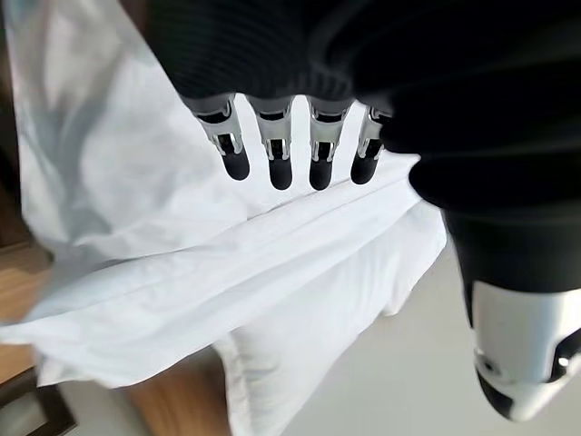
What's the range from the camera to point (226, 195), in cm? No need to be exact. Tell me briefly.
About 27 cm from the camera.
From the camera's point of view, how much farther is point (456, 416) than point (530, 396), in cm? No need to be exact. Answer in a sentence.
My estimate is 64 cm.
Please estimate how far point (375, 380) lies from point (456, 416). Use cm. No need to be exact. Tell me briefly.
Estimated: 22 cm.
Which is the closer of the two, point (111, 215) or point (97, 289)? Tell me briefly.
Going with point (111, 215).
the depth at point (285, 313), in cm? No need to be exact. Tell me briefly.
Maybe 50 cm.
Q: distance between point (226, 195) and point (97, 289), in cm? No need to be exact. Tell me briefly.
17 cm or so.
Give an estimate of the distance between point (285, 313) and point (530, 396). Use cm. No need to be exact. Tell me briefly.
45 cm or so.
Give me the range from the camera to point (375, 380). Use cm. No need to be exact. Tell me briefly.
Roughly 73 cm from the viewpoint.
